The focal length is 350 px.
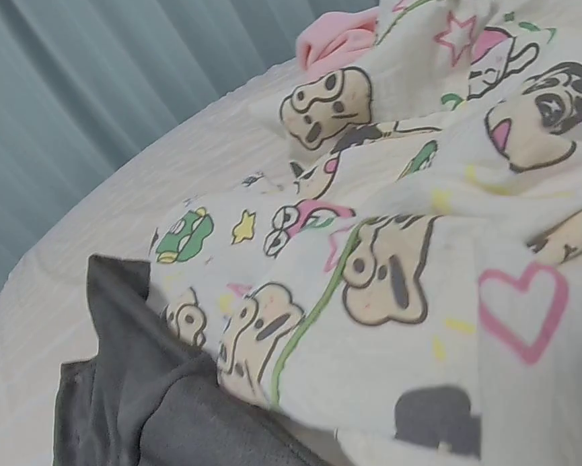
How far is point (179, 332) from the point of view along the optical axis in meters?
0.160

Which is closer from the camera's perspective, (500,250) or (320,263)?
(500,250)

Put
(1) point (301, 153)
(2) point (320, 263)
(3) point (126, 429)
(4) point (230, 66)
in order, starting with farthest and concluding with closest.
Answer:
(4) point (230, 66), (1) point (301, 153), (3) point (126, 429), (2) point (320, 263)

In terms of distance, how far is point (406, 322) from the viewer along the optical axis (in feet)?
0.288

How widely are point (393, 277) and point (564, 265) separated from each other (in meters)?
0.047

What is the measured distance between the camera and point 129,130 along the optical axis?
1.370 m

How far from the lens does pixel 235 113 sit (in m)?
0.700

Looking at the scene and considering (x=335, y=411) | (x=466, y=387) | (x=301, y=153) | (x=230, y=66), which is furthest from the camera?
(x=230, y=66)

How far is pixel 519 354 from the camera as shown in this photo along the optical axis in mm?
51

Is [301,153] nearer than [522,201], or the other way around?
[522,201]

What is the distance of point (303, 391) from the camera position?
0.101 m

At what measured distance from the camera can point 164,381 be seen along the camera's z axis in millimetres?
145

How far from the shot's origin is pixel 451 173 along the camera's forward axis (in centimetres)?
9.6

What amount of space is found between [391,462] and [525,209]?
7.7cm

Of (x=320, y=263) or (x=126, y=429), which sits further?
(x=126, y=429)

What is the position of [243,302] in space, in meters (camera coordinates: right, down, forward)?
(-0.020, 0.027, 0.141)

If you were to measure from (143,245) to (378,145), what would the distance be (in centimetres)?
31.7

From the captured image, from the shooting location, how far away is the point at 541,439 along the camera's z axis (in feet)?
0.133

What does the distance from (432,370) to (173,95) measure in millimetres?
1433

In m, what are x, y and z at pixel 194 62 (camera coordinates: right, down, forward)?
(-0.355, -0.604, 1.260)

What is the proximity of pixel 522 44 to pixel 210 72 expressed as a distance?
133.2cm

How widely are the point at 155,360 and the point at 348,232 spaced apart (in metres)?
0.111

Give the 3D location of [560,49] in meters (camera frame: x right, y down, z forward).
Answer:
(0.082, -0.069, 0.093)
